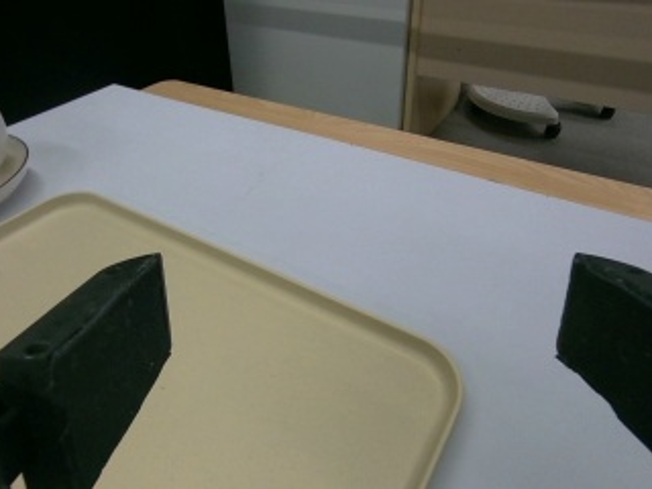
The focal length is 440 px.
Distance from camera to the spot at pixel x=17, y=298 minus distance to the spot at pixel x=76, y=420: what is it? A rough figure will do.
Answer:
~10 inches
Compute the depth of the spot at pixel x=487, y=176 in camera coordinates. A rough figure will do.
Answer:
~18 inches
Guess how far the tray at pixel x=300, y=390 is from the lens. A rough figure will do.
Answer:
~10 inches
Camera-to-spot at pixel x=227, y=78 range? A rough figure will do.
Answer:
~69 inches
How much extra depth does the spot at pixel x=229, y=21 have over the spot at pixel x=286, y=331? A rough figure will do.
Answer:
~55 inches
What is the depth value of the spot at pixel x=19, y=410? A rough figure will do.
Answer:
~2 inches
